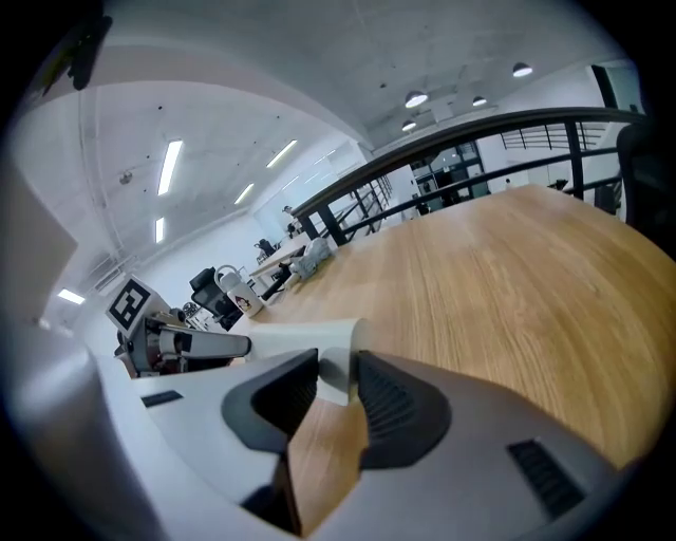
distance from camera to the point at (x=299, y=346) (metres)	0.12
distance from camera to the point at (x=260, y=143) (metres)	3.53
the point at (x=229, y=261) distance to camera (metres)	4.95
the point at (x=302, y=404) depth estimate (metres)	0.08
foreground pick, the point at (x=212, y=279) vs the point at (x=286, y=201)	point at (x=212, y=279)
